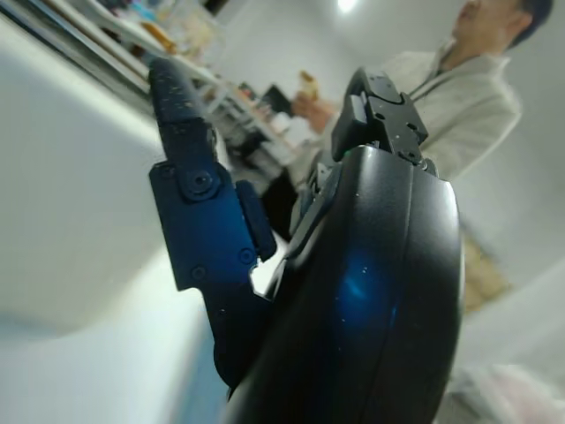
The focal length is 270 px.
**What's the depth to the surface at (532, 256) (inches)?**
131.4in

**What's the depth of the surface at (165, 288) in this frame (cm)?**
27.8cm

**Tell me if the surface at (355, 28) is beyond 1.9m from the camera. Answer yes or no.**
Yes

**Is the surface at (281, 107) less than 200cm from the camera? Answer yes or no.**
No

